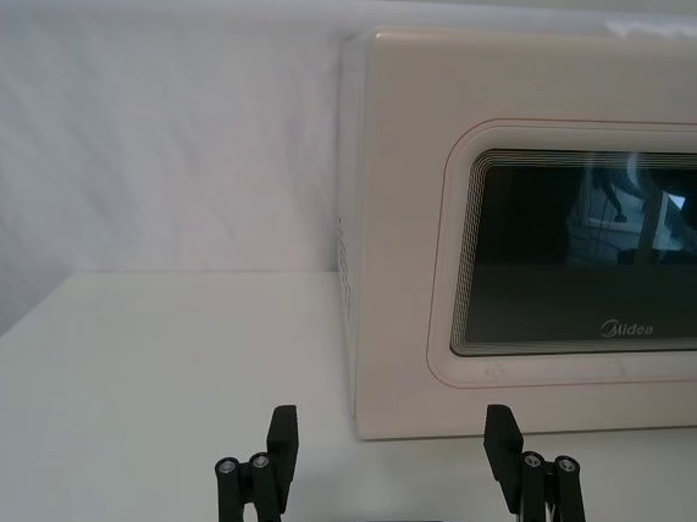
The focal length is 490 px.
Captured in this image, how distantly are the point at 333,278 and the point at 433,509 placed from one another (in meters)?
0.316

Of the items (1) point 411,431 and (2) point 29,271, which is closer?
(1) point 411,431

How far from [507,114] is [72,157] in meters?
0.458

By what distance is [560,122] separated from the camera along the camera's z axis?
0.230 meters

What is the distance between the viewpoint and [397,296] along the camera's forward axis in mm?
262

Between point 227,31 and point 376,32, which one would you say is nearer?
point 376,32

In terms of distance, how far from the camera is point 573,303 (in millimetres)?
278

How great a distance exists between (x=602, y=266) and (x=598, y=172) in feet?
0.187

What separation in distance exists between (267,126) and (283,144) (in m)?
0.025

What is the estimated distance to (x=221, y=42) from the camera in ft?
1.545

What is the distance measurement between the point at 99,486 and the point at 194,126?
0.346 metres

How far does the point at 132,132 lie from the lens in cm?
50.0

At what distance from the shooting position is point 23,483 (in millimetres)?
289

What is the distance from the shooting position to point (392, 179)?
0.771 ft

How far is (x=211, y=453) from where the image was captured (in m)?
0.313

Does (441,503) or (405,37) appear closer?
(405,37)

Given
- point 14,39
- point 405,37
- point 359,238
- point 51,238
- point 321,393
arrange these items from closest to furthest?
1. point 405,37
2. point 359,238
3. point 321,393
4. point 14,39
5. point 51,238

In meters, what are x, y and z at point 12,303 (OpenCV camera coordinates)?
(-0.384, 0.048, 0.563)

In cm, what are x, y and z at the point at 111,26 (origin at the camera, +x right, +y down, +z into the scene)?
(-22.4, -22.3, 45.9)

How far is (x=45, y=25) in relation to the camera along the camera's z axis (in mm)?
455

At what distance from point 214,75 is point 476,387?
387 mm

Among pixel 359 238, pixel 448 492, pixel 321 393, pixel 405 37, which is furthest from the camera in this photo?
pixel 321 393

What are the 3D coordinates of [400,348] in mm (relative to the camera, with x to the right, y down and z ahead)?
(30, 50, 276)
